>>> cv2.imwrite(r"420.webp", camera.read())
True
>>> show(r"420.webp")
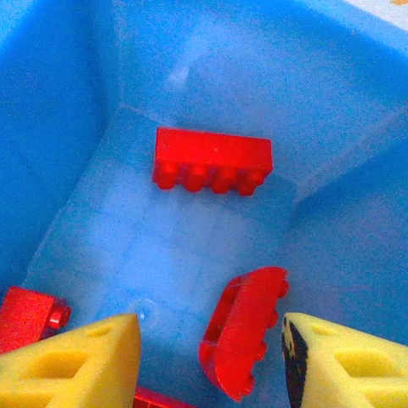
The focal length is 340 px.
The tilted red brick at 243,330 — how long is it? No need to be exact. approx. 57 millimetres
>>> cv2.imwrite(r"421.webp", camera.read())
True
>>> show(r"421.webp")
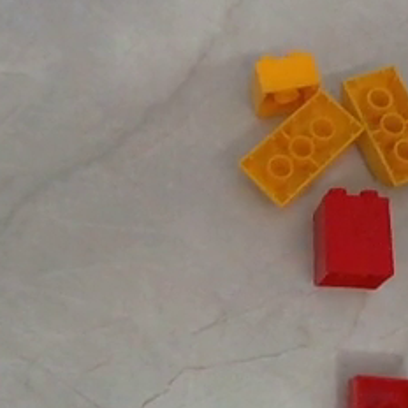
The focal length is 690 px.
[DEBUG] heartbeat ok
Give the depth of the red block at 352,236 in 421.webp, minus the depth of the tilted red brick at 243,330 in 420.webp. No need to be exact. 173 millimetres
